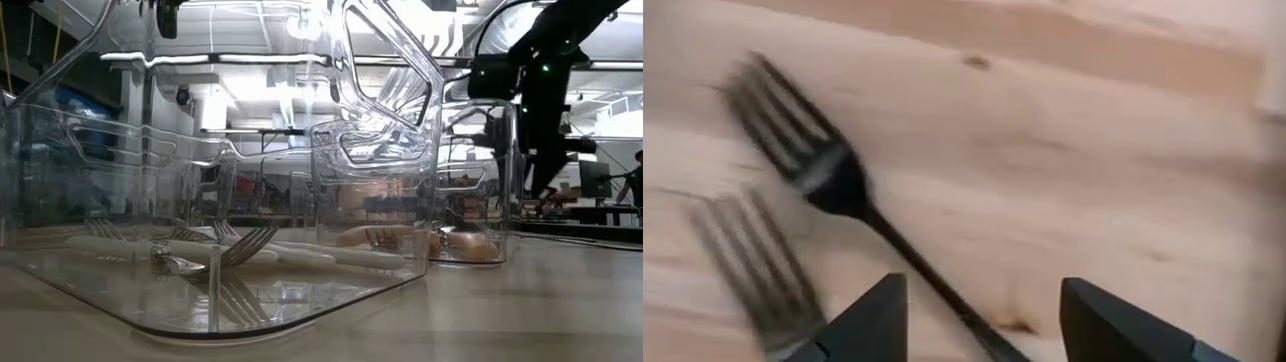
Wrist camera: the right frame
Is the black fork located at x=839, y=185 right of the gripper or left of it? left
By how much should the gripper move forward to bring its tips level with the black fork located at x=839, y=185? about 0.062 metres
